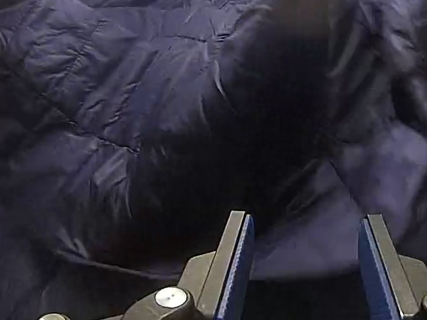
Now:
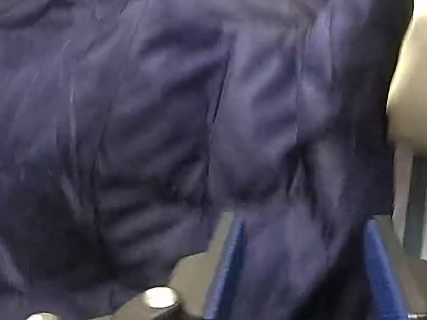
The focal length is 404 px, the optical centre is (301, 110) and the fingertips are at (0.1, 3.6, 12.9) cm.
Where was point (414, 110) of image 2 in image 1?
out of view
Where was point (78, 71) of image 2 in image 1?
[199, 43]
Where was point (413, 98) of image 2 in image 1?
out of view
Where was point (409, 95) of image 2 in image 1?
out of view
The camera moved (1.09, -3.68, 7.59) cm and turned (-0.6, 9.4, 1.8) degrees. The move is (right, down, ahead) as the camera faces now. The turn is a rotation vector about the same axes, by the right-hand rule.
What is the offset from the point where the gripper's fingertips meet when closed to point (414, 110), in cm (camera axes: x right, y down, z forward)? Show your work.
Same point in image 1: out of view, so can't triangulate
Depth by eye ≈ 17.7 cm
Right of the camera = (x − centre x) × depth / focal length = (414 − 301) × 17.7 / 404 = 5.0 cm
Down from the camera = (y − centre y) × depth / focal length = (110 − 110) × 17.7 / 404 = 0.0 cm
From the fingertips = (right, down, depth) − fingertips = (5.0, 0.0, 17.7) − (0.1, 3.6, 12.9) = (4.9, -3.6, 4.8) cm
Between the fingers? no
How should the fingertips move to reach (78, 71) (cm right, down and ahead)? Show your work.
Same point in image 1: (199, 43)
Lens distortion: too large to triangulate
Depth by eye ≈ 23.9 cm
Right of the camera ≈ -14.8 cm
Down from the camera ≈ -2.6 cm
From the fingertips = (right, down, depth) − fingertips = (-14.8, -2.6, 23.9) − (0.1, 3.6, 12.9) = (-14.9, -6.2, 11.0) cm
Between the fingers? no
